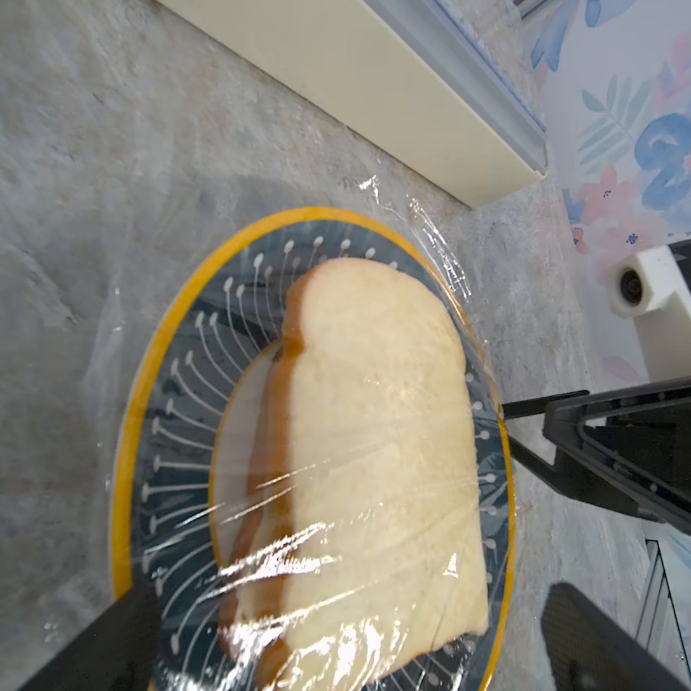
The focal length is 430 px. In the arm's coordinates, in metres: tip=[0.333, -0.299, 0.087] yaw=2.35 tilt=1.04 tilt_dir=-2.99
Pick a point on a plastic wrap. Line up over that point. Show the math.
Plastic wrap: at (183, 498)
Spot straight below the gripper: (285, 584)
Gap right in the picture ≈ -0.029 m
Gap up in the picture ≈ 0.020 m
Picture right, in the arm's axes = (cos(yaw), sin(yaw)) = (cos(2.35), sin(2.35)) = (-0.703, 0.711)
Picture up, in the arm's axes = (-sin(yaw), cos(yaw)) = (-0.711, -0.703)
Move = gap right * picture right + gap up * picture up = -0.029 * (-0.703, 0.711) + 0.020 * (-0.711, -0.703) = (0.006, -0.035) m
New position = tip + move = (0.333, -0.299) + (0.006, -0.035) = (0.339, -0.334) m
Distance to move = sqrt(0.006^2 + (-0.035)^2) = 0.036 m
Lined up to begin with (within 0.02 m)? 0.036 >= 0.02, so no
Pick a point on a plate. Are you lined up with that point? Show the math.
Plate: at (238, 285)
Spot straight below the gripper: (285, 584)
Gap right in the picture ≈ -0.019 m
Gap up in the picture ≈ 0.075 m
Picture right, in the arm's axes = (cos(yaw), sin(yaw)) = (cos(2.35), sin(2.35)) = (-0.703, 0.711)
Picture up, in the arm's axes = (-sin(yaw), cos(yaw)) = (-0.711, -0.703)
Move = gap right * picture right + gap up * picture up = -0.019 * (-0.703, 0.711) + 0.075 * (-0.711, -0.703) = (-0.040, -0.066) m
New position = tip + move = (0.333, -0.299) + (-0.040, -0.066) = (0.293, -0.365) m
Distance to move = sqrt((-0.040)^2 + (-0.066)^2) = 0.077 m
Lined up (within 0.02 m)? 0.077 >= 0.02, so no
